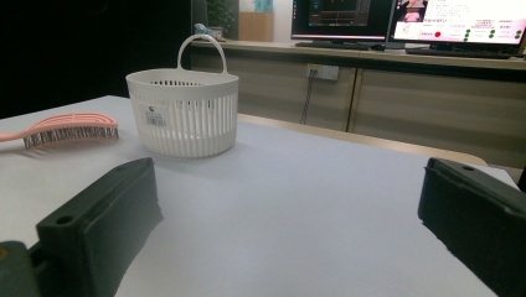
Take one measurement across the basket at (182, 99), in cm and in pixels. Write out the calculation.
Physical size ≈ 14.1 cm
Edges: (134, 110), (237, 87)
Size in the image = √((237 − 134)² + (110 − 87)²) = 106 px
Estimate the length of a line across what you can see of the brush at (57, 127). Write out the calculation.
Physical size ≈ 3.8 cm
Edges: (57, 116), (59, 140)
Size in the image = √((59 − 57)² + (140 − 116)²) = 24 px
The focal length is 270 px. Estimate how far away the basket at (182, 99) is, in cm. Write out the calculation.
Distance = focal length × physical size / size in the image = 270 × 14.1 / 106 = 35.9 cm
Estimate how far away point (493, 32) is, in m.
1.361
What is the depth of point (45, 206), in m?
0.268
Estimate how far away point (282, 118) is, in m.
1.691
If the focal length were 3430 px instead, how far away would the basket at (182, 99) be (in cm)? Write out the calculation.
Distance = focal length × physical size / size in the image = 3430 × 14.1 / 106 = 456.3 cm
